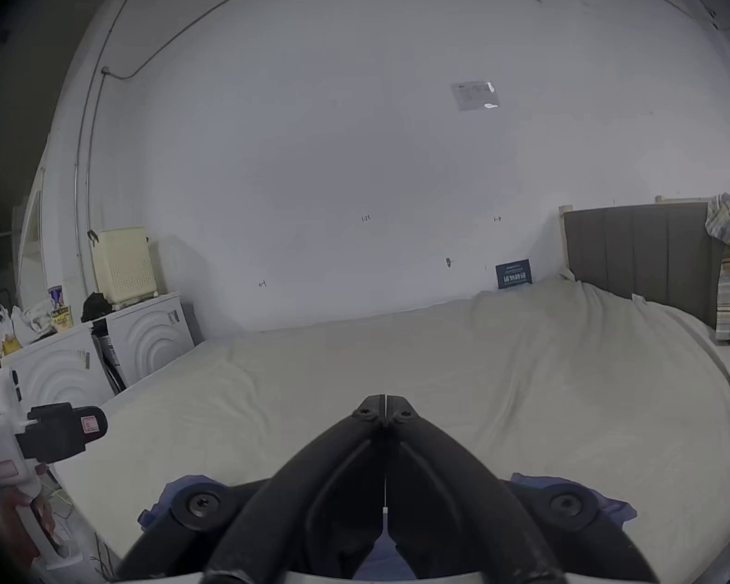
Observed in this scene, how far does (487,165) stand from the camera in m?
1.031

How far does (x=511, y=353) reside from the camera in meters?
0.557

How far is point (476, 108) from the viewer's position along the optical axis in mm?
971

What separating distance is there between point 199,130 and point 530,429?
2.094 metres

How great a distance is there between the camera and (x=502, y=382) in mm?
465

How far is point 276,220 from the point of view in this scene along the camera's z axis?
4.251 ft

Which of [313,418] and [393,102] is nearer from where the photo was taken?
[313,418]

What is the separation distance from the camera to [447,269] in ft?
3.858

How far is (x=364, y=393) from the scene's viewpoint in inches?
22.88

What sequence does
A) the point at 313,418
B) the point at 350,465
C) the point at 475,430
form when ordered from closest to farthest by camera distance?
the point at 350,465 → the point at 475,430 → the point at 313,418

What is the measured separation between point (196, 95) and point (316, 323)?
1786mm

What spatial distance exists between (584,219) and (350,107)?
1185mm

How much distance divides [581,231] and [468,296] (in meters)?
0.605

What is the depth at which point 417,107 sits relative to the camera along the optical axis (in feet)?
3.382

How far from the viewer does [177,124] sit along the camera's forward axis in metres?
1.304

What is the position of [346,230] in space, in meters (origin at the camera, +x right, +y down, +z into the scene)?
(-0.093, -0.293, 1.235)

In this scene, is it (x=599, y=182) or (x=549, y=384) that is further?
(x=599, y=182)

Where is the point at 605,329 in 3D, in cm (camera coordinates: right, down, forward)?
(59.8, 10.2, 46.5)

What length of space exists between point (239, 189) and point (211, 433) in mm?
1261

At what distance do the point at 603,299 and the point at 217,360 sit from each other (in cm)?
146.8

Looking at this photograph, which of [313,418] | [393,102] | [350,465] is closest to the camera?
[350,465]

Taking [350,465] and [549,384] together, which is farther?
[549,384]

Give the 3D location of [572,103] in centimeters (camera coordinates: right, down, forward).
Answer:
(107.2, -99.3, 83.0)
